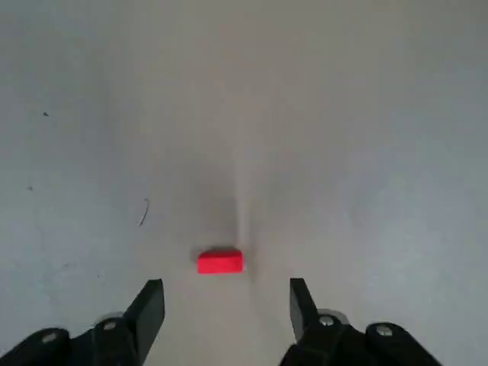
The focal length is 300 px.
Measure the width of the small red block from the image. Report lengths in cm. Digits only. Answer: 1.7
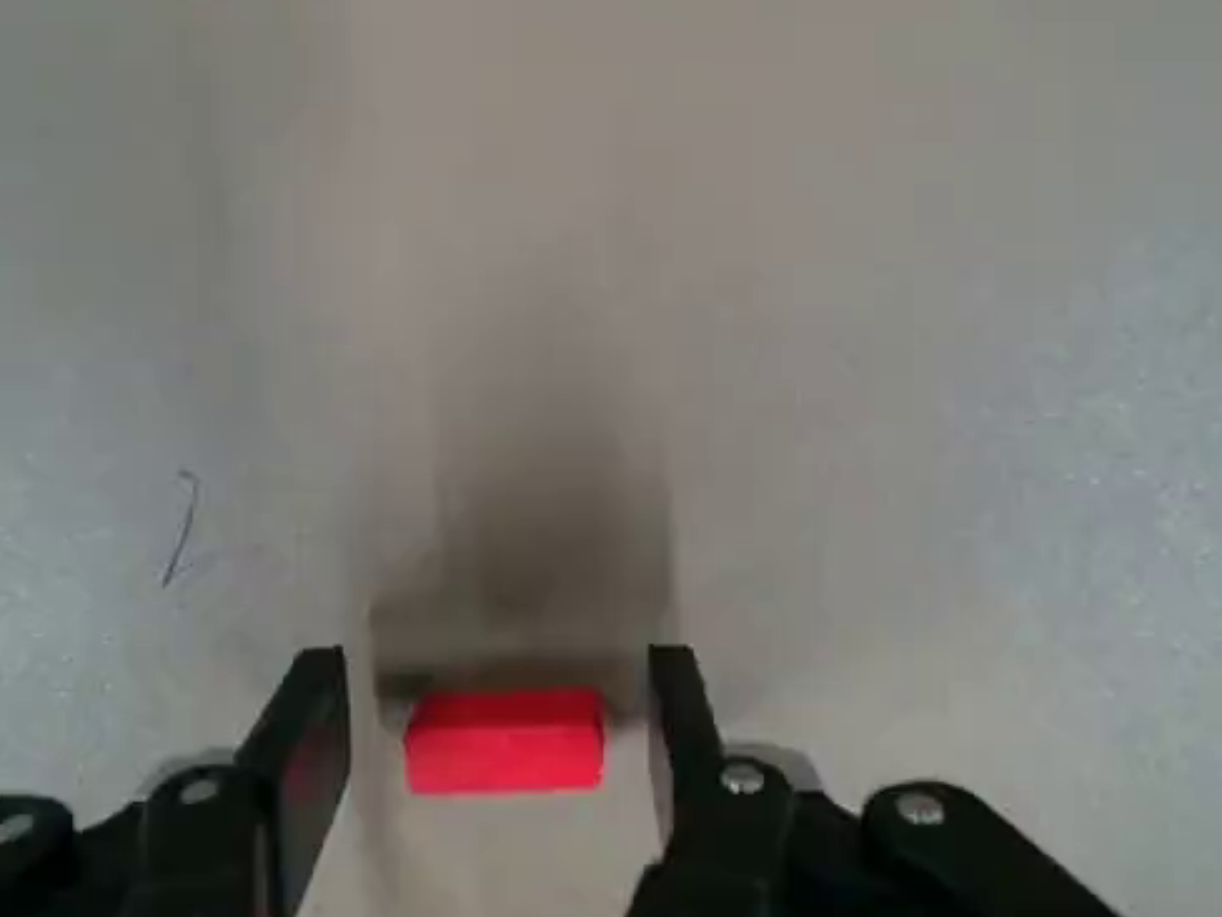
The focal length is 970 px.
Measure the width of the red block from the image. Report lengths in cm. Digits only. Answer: 1.5
